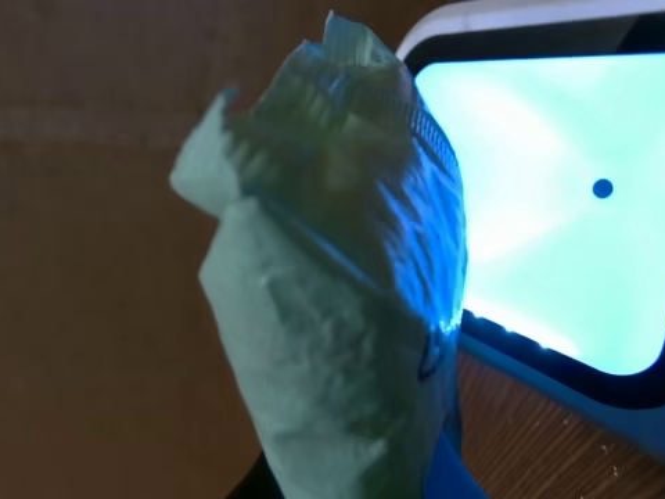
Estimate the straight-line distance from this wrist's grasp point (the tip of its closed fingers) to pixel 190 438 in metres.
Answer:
0.33

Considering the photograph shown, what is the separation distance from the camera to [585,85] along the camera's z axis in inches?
3.41

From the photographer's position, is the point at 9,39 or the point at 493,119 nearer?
the point at 493,119

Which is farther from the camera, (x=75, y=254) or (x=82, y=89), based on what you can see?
(x=75, y=254)

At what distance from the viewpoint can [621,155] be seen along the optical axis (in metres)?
0.08

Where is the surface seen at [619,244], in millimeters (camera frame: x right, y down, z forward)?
(56, -1, 85)

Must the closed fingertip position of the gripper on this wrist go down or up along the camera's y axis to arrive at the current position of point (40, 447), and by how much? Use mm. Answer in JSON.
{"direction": "down", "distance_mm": 107}

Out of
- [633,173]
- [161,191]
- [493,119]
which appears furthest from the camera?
[161,191]

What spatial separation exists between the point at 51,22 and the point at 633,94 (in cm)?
16.8

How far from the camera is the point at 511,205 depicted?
0.10m

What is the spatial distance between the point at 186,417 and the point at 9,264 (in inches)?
7.54

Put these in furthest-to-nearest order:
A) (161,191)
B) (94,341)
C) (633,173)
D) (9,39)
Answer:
(94,341) > (161,191) > (9,39) > (633,173)

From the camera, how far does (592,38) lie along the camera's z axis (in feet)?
0.28

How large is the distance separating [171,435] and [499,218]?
0.35m

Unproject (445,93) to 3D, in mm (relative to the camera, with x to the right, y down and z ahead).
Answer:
(29, -40, 116)

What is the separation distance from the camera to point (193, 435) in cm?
37.6

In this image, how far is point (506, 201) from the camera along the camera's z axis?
0.344ft

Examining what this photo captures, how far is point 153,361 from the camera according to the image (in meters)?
0.29

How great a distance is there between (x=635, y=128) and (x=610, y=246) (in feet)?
0.07

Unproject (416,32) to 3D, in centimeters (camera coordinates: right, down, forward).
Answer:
(2.3, -6.1, 12.4)

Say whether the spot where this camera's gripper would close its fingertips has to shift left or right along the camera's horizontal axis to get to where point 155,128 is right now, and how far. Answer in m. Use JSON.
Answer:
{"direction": "left", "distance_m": 0.073}

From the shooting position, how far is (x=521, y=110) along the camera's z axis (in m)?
0.10

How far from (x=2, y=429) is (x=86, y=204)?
0.20 m

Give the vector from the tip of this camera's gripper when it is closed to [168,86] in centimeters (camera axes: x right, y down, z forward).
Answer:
(-6.5, -9.5, 7.6)

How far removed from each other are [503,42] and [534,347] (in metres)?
0.07

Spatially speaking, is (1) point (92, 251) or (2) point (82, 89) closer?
(2) point (82, 89)

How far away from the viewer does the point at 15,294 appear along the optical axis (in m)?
0.22
